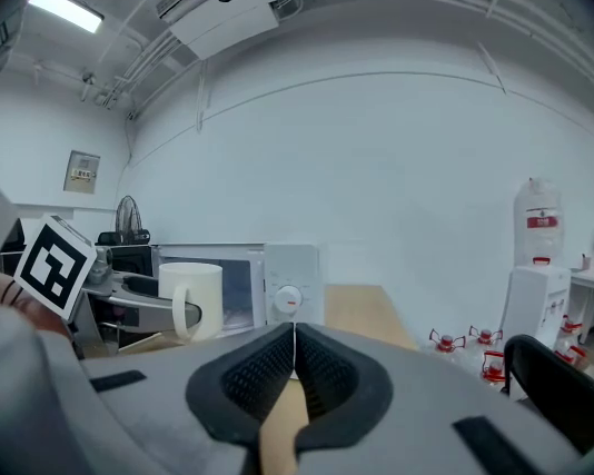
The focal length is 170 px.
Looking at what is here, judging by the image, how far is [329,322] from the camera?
483 mm

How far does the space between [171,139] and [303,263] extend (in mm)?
2041

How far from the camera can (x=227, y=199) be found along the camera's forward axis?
1131 mm

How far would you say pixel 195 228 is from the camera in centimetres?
123.7

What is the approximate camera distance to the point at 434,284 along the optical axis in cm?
73.2

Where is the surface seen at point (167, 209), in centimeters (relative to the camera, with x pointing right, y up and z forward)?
(-123.5, 26.7, 136.9)

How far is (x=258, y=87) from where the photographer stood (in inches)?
41.70

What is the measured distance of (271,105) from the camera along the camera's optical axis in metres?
1.03

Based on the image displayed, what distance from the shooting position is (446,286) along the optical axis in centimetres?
70.8

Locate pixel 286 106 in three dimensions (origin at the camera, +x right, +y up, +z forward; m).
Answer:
(-0.075, 0.909, 0.994)

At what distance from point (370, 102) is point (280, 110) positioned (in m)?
0.60

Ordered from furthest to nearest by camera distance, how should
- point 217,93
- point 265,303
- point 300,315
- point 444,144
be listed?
point 217,93 > point 444,144 > point 265,303 > point 300,315

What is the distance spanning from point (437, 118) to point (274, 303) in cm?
127.7

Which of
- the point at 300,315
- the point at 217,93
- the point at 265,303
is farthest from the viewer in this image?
the point at 217,93

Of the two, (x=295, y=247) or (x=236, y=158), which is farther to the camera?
(x=236, y=158)

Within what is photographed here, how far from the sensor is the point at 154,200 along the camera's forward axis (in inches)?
57.37

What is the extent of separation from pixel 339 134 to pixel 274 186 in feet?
1.67

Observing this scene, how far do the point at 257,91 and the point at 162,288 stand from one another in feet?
4.94

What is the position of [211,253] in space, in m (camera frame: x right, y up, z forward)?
(-0.167, -0.030, 0.309)

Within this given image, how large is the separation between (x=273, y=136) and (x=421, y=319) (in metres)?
1.43

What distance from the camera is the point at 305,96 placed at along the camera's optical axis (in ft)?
3.13

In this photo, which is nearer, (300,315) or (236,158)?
(300,315)

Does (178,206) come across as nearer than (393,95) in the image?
No
